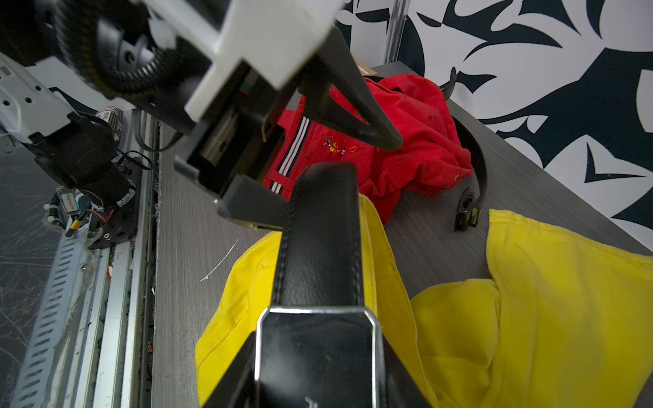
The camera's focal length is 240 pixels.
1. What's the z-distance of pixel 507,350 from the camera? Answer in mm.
249 millimeters
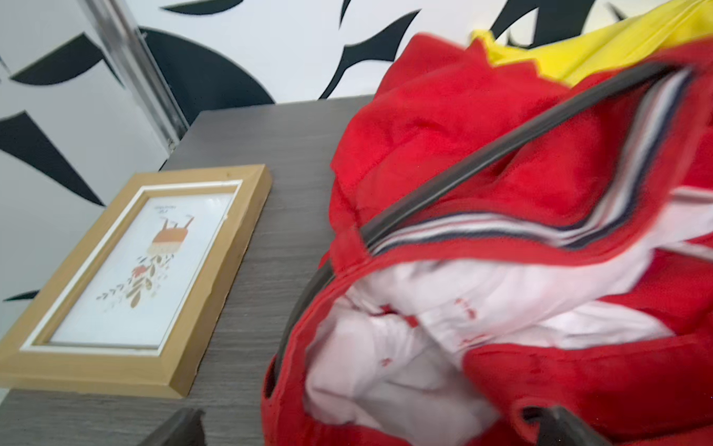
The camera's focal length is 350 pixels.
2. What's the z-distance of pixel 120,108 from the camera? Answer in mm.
427 millimeters
